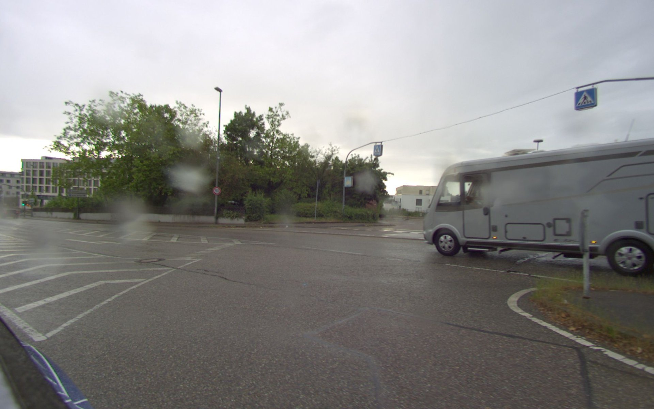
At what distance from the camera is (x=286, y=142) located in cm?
3336

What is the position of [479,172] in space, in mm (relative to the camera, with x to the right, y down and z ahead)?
(4091, -784, 8808)

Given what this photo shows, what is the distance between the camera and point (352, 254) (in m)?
9.90

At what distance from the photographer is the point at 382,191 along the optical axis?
33728 mm

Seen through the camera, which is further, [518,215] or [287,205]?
[287,205]

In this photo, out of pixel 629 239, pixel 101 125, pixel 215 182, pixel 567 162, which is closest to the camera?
pixel 629 239

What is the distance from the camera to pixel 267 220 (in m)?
25.5

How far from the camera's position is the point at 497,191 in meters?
8.48

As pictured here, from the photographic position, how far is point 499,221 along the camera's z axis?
842cm

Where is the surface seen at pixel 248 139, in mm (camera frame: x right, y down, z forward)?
(-6847, -5768, 31552)

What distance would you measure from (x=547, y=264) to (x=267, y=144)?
28.5m

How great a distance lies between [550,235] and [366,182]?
24083 mm

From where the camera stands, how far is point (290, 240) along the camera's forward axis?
561 inches

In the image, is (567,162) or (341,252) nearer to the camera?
(567,162)

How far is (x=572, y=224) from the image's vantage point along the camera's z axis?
7.32 metres

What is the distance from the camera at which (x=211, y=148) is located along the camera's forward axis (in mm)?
29328

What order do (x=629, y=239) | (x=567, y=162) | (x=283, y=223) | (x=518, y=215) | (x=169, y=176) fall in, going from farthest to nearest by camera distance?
1. (x=169, y=176)
2. (x=283, y=223)
3. (x=518, y=215)
4. (x=567, y=162)
5. (x=629, y=239)

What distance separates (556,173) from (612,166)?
0.97 m

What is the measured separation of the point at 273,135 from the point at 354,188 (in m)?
9.26

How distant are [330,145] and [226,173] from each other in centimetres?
982

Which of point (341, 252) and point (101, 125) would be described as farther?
point (101, 125)

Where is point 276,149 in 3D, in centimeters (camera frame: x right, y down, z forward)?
(-445, -509, 3292)

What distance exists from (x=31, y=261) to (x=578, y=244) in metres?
14.1
